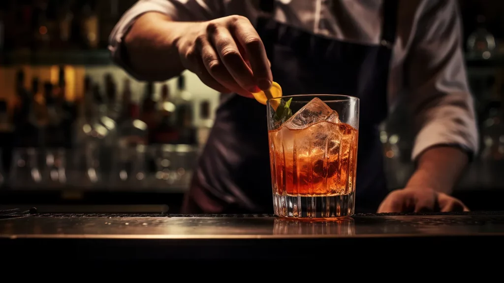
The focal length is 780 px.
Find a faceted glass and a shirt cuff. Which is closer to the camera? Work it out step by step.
Faceted glass: pixel (313, 155), depth ≈ 65.6 cm
Shirt cuff: pixel (445, 139), depth ≈ 96.2 cm
Comparison: 65.6 < 96.2
Closer: faceted glass
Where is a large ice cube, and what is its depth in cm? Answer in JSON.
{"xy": [312, 115], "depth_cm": 64.9}
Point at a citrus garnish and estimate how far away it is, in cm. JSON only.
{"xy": [269, 95], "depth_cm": 69.7}
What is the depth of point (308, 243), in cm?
53.2
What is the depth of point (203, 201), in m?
1.06
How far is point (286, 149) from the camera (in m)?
0.67
